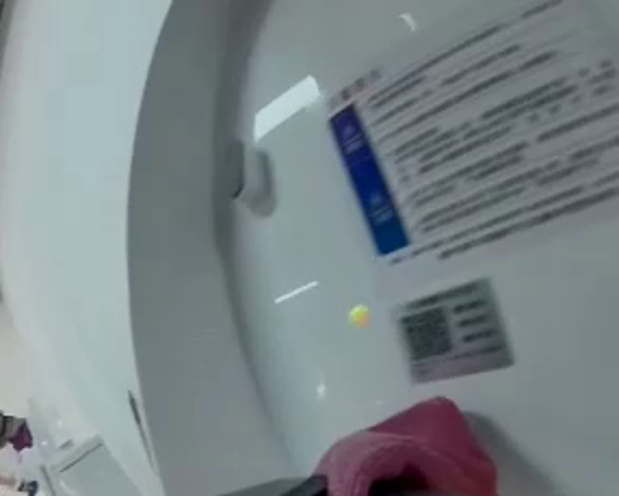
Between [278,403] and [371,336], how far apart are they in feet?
0.264

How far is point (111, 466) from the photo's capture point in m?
0.557

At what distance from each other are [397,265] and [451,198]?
0.126 feet

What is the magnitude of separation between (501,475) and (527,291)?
87 millimetres

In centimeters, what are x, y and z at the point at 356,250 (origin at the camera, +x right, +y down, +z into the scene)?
(2.3, 0.1, 16.0)

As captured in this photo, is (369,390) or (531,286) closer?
(531,286)

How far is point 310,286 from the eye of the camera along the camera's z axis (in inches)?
6.91

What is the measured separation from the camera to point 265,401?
0.191m

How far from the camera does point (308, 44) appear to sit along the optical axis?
0.182m

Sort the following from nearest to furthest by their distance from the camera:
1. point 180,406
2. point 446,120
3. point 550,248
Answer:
point 550,248
point 446,120
point 180,406

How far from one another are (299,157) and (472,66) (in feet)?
0.317

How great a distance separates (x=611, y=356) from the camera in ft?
0.292

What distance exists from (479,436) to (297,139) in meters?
0.178

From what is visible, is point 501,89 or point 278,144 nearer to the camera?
point 501,89

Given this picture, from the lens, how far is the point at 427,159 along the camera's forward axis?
0.140 m

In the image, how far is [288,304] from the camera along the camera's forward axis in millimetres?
184

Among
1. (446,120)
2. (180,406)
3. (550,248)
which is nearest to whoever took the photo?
(550,248)

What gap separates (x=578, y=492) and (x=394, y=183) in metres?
0.165

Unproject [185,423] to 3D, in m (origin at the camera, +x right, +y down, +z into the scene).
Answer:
(-0.076, 0.100, 0.169)

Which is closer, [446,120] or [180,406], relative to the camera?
[446,120]

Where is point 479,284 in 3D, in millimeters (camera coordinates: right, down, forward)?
(70, 13, 124)

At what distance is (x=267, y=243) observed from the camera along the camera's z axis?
0.193 metres

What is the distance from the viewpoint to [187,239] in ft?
0.664
